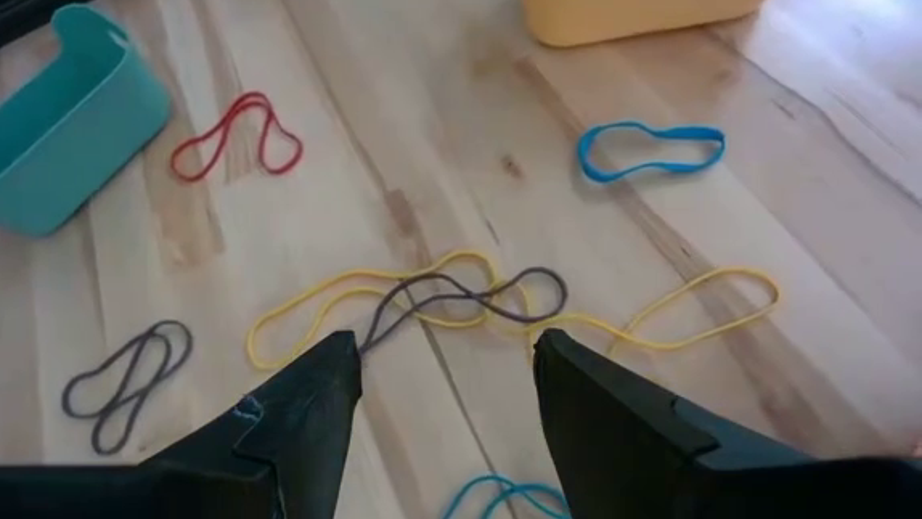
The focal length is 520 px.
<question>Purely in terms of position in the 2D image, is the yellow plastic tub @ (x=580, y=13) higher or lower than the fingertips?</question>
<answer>higher</answer>
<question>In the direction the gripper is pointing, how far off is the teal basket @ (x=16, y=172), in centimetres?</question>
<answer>21.5 centimetres</answer>
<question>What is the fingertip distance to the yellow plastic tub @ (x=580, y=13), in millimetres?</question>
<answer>258 millimetres</answer>
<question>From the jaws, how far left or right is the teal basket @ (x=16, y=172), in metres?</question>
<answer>0.245 metres to the left</answer>
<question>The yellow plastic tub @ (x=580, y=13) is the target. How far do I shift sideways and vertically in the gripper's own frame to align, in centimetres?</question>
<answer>8.7 centimetres to the right, 8.6 centimetres up</answer>
